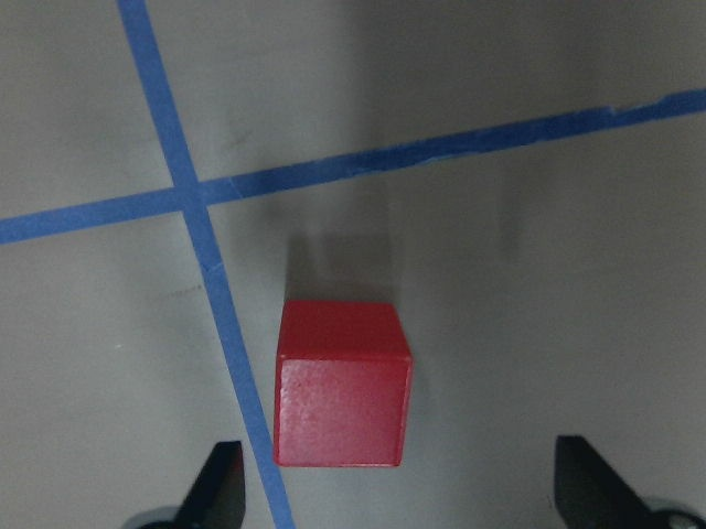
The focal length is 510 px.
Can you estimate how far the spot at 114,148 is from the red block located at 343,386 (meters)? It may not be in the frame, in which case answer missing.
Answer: about 0.13 metres
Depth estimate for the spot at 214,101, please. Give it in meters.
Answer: about 0.20 metres
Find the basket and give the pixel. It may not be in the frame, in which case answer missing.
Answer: missing
